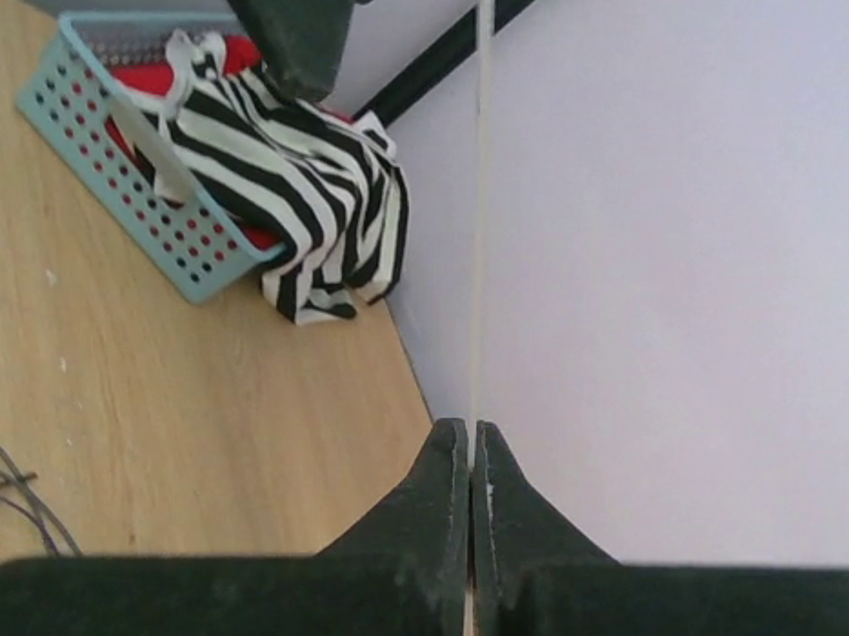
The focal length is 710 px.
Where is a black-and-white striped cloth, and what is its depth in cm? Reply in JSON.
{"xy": [302, 175], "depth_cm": 56.3}
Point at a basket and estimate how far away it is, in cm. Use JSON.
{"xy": [193, 240], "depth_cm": 51.6}
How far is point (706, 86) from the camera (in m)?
0.695
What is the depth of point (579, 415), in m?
0.709
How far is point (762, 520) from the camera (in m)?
0.607
